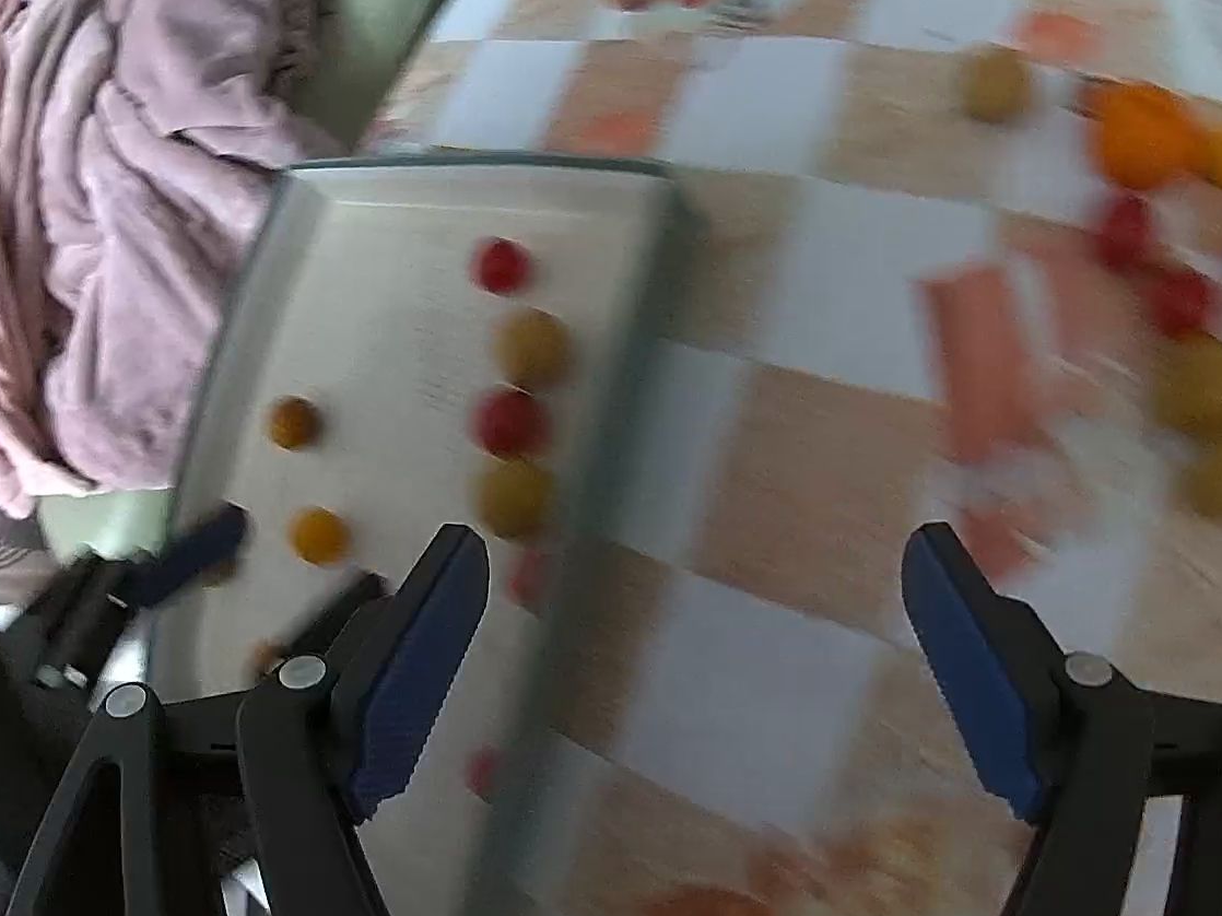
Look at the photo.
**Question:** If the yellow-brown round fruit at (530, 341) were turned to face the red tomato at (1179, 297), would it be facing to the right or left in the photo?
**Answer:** Right

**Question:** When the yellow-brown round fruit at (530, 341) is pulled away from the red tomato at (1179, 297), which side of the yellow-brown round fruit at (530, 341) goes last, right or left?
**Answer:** Right

